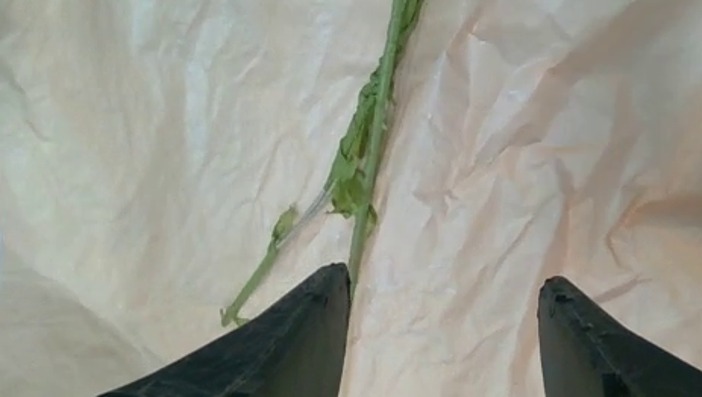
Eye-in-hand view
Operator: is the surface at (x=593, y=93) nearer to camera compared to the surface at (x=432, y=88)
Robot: Yes.
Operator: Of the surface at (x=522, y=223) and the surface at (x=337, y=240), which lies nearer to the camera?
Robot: Going with the surface at (x=522, y=223).
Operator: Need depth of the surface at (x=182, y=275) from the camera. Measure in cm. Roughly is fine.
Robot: Roughly 39 centimetres.
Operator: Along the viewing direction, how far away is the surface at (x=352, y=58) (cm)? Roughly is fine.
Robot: It's about 30 centimetres away.
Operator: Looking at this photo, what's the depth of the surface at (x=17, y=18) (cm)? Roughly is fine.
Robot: About 43 centimetres from the camera.
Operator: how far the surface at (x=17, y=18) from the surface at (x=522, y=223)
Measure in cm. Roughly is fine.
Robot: About 34 centimetres apart.
